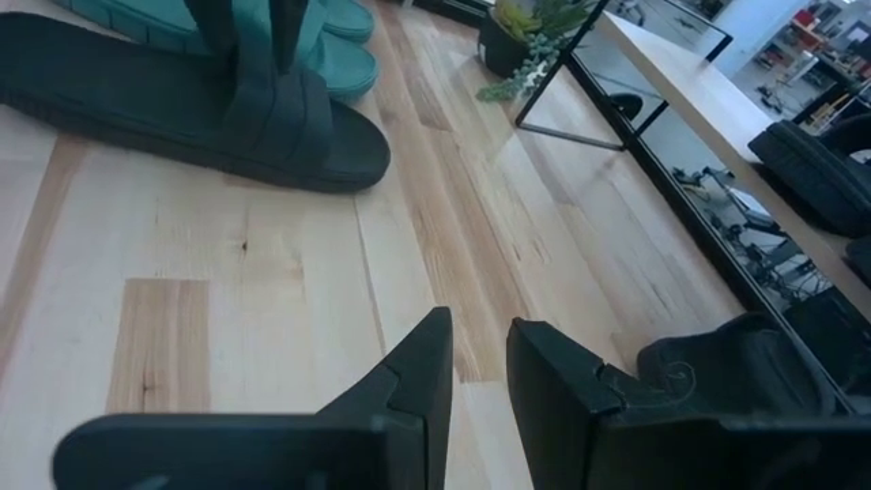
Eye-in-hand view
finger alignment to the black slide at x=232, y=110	Left by 132 millimetres / up by 40 millimetres.
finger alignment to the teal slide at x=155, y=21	Left by 217 millimetres / up by 98 millimetres.
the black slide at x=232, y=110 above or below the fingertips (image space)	Above.
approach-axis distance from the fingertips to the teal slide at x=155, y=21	262 millimetres.
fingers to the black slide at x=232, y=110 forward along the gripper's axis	175 millimetres.
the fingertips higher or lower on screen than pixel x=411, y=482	Higher.
